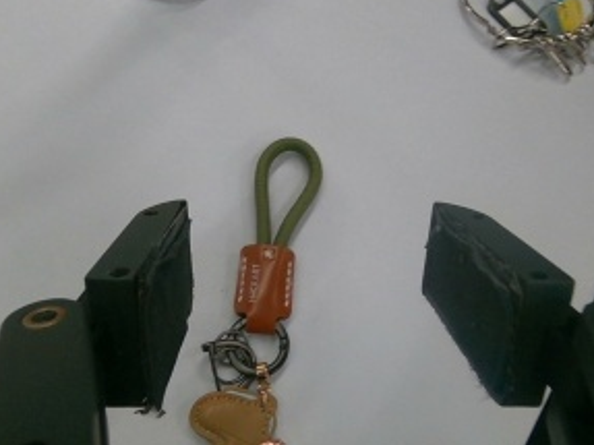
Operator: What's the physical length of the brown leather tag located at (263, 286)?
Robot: 0.039 m.
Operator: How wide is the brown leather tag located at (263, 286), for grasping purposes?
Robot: 0.025 m.
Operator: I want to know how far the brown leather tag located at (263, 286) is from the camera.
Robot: 0.200 m.
